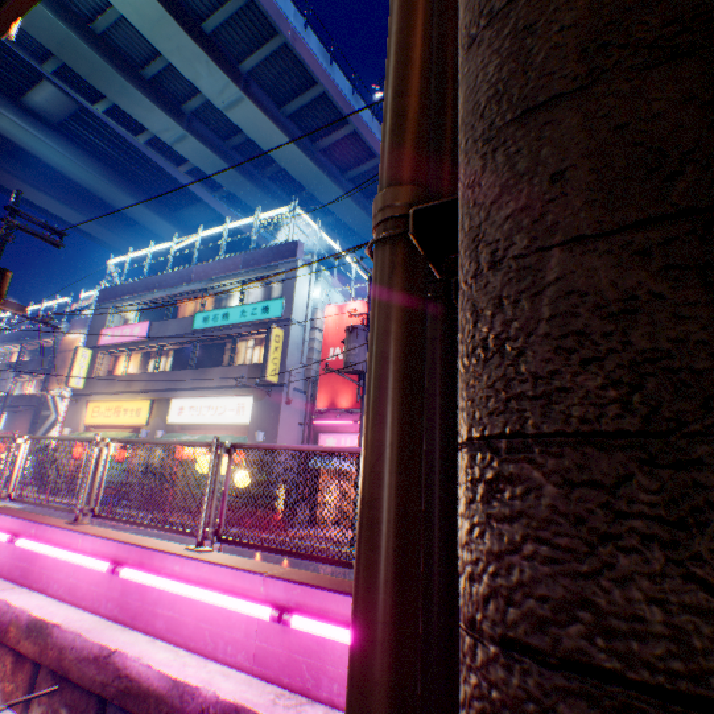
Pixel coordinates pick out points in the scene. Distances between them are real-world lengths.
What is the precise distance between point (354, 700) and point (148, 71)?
3184cm

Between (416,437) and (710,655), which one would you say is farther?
(416,437)

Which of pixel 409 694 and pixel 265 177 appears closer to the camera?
pixel 409 694

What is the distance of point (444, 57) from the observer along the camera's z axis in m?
2.40

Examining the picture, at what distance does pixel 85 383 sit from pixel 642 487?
29.5 m

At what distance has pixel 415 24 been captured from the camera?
1.82 metres

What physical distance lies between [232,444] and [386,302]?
4.32 metres

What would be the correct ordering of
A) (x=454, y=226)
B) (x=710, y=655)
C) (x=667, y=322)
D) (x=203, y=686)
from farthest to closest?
1. (x=203, y=686)
2. (x=454, y=226)
3. (x=667, y=322)
4. (x=710, y=655)

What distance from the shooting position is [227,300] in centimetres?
2203

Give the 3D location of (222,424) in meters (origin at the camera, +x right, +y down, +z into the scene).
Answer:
(-6.20, 3.07, 19.00)

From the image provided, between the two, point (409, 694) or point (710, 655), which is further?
point (409, 694)

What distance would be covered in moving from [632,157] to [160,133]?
33049mm

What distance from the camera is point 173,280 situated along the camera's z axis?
2364cm

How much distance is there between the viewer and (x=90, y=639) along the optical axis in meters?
4.01

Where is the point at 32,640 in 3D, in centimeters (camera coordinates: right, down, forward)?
(-352, 307, 438)

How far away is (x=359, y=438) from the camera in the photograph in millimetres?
14650

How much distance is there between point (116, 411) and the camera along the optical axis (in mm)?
22837

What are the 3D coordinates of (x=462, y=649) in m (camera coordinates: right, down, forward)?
(0.22, 0.63, 0.92)

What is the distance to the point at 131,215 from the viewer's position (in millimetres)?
38475

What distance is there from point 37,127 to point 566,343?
40959mm

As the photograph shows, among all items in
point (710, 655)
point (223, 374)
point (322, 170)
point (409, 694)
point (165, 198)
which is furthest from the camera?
point (165, 198)

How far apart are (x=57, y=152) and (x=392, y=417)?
134 feet

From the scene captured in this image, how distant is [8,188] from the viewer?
116ft
